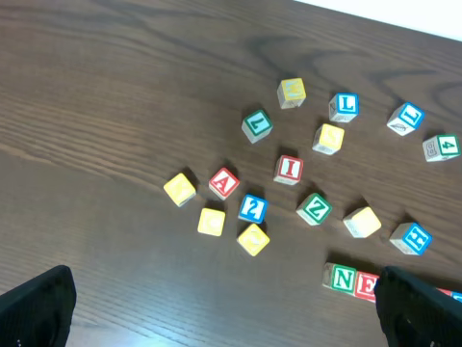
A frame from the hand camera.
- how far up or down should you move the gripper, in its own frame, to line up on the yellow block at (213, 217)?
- 15.0 cm down
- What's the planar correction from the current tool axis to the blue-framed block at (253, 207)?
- 3.9 cm to the right, 14.1 cm down
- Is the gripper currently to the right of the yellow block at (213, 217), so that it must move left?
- Yes
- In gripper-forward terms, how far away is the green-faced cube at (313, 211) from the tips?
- 26.8 cm
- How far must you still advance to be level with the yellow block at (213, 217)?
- 25.9 cm
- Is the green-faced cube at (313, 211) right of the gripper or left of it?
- Right
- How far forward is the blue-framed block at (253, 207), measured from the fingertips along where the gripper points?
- 26.8 cm
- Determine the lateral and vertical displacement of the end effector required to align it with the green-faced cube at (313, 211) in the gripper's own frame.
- 11.6 cm to the right, 14.7 cm down
